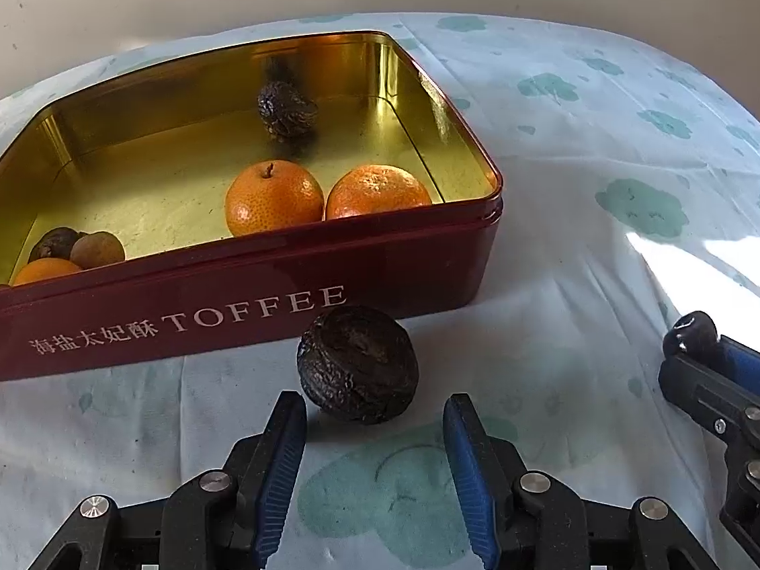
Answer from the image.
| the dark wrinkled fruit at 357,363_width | 3 centimetres |
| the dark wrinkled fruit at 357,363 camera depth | 11 centimetres |
